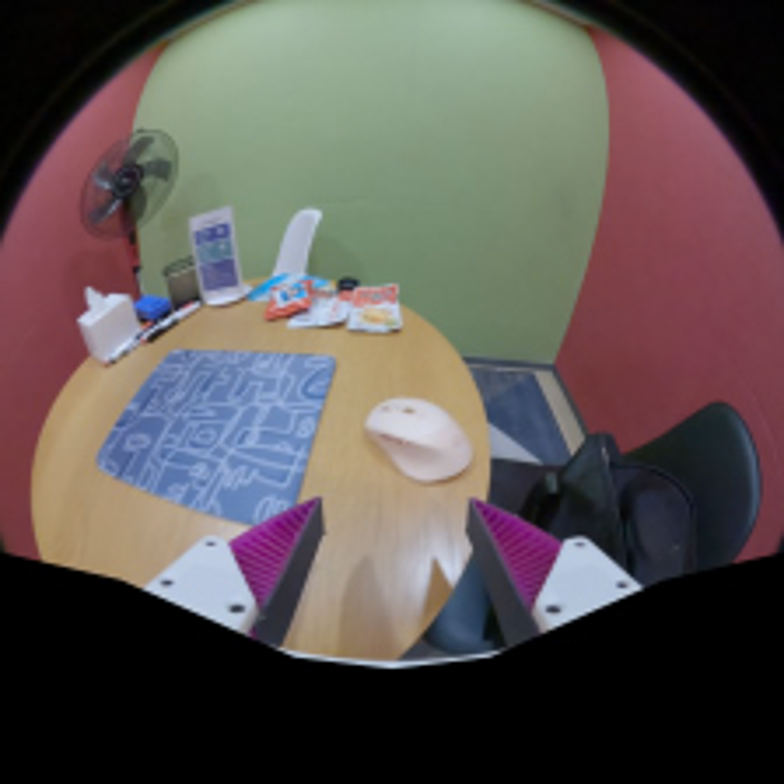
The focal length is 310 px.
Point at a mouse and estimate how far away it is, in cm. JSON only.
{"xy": [421, 439], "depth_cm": 27.5}
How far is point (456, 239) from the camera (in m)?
1.194
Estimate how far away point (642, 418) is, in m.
0.880
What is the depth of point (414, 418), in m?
0.291
